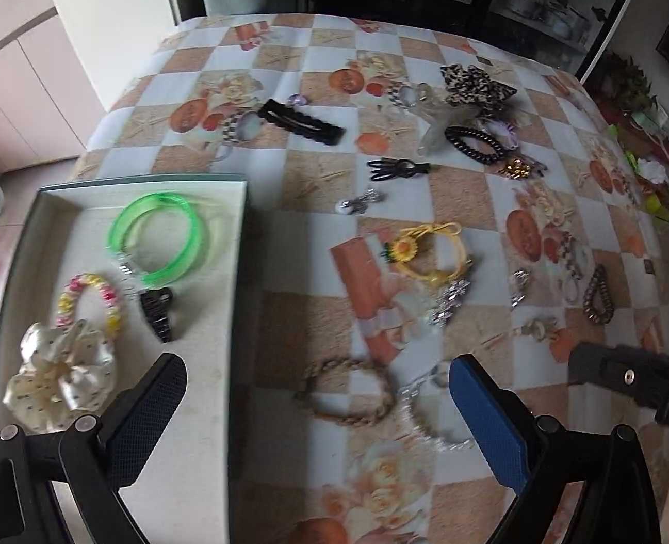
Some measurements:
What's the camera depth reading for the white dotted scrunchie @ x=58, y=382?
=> 0.144 meters
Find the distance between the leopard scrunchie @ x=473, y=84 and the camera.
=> 0.285 meters
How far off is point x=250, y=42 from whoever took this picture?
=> 0.335 meters
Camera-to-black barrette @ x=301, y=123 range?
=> 0.273 meters
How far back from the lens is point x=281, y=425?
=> 0.185 meters
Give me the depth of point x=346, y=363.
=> 0.202 meters
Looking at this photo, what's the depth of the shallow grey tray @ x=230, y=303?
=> 0.176 meters
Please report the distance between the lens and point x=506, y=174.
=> 0.276 meters
